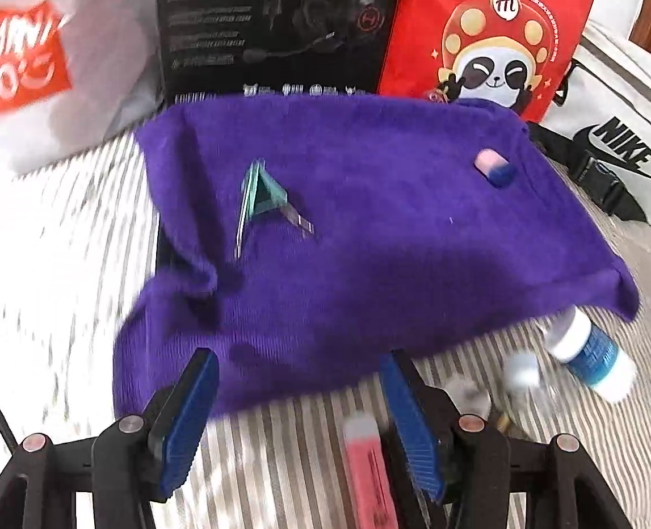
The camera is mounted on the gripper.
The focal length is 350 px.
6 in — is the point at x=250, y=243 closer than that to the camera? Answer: No.
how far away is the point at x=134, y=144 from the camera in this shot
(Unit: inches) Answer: 10.2 in.
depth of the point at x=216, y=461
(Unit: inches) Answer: 5.6 in.
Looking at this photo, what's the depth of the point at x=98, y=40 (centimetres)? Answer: 17.2 cm.
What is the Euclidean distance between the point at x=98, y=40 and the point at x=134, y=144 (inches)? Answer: 4.1 in.
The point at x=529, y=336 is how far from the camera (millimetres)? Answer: 206 mm.
